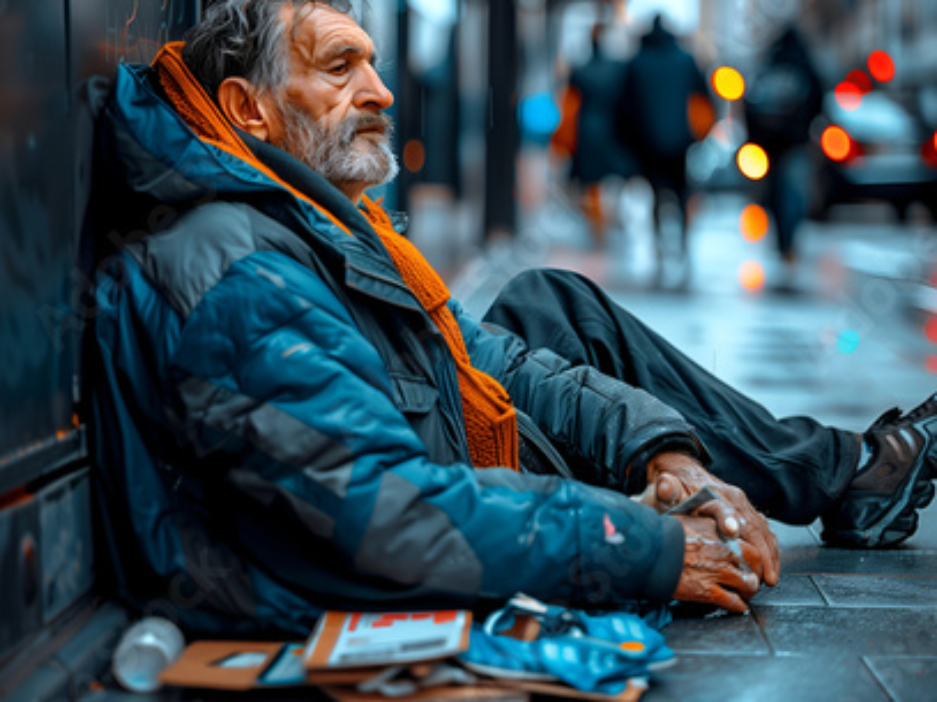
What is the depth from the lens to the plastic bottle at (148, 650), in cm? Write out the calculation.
Edges: (167, 620), (122, 687)
Actual size across the view ≈ 14.4 cm
Size in pixels = √((167 - 122)² + (687 - 620)²) = 81 px
Focal length ≈ 1340 px
Depth = focal length × actual size / size in pixels = 1340 × 14.4 / 81 = 238.2 cm
